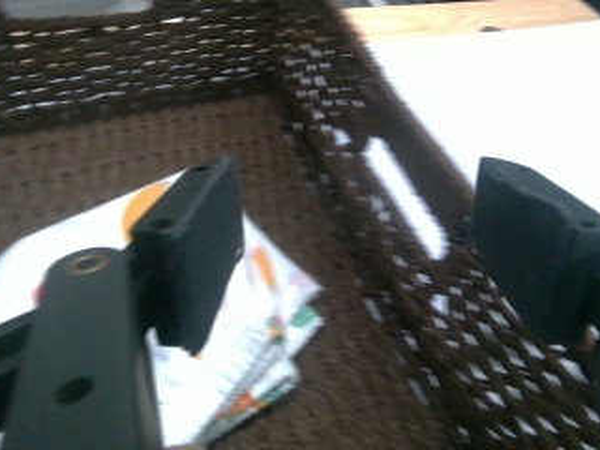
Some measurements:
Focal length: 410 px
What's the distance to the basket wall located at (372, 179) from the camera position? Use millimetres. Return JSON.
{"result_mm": 234}

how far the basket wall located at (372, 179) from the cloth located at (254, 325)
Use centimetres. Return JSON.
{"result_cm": 10.5}

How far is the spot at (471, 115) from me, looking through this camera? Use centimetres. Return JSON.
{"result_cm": 38.4}

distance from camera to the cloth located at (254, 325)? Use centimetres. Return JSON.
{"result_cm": 19.3}

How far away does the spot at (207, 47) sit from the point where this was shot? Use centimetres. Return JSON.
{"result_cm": 31.0}

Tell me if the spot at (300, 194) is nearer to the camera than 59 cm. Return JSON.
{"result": true}

